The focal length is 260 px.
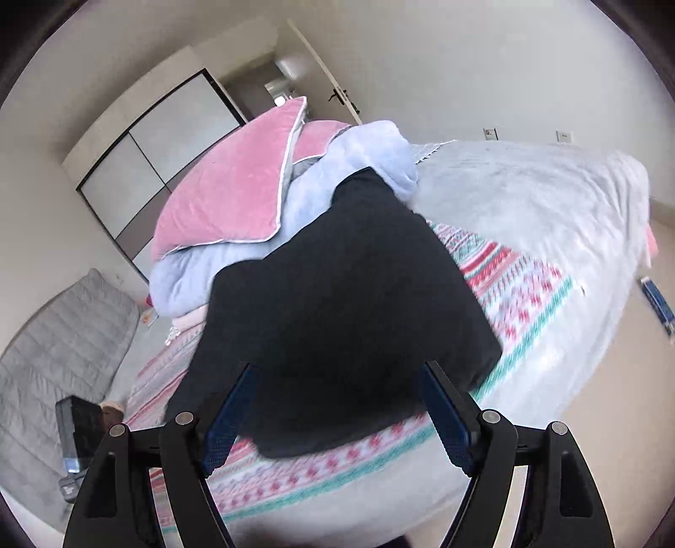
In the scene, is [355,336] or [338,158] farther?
[338,158]

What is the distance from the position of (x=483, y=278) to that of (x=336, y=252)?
0.224 m

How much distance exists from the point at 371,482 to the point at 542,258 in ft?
1.194

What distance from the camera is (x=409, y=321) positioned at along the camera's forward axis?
0.628 feet

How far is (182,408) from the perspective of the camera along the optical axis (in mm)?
199

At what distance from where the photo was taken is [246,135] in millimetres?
505

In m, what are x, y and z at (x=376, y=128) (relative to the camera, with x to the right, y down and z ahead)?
(0.082, -0.367, 0.493)

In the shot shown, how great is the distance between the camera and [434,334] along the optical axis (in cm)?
18.3

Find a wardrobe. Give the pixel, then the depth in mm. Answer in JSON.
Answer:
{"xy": [156, 139], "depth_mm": 1589}

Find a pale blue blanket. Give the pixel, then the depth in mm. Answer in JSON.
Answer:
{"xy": [371, 152], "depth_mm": 477}

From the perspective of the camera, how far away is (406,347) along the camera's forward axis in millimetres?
189

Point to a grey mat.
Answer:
(59,337)

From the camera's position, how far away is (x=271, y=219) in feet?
1.573

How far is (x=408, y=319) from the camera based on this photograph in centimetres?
19.2

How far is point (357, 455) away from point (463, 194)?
0.561m

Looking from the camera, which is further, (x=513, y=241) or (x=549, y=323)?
(x=513, y=241)

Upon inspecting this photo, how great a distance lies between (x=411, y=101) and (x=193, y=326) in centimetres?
220.9

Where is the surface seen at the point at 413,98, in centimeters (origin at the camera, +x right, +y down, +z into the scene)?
(60.5, -158.3, 162.3)

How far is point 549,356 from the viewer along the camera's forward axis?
0.211 m

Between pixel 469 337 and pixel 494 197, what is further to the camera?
pixel 494 197
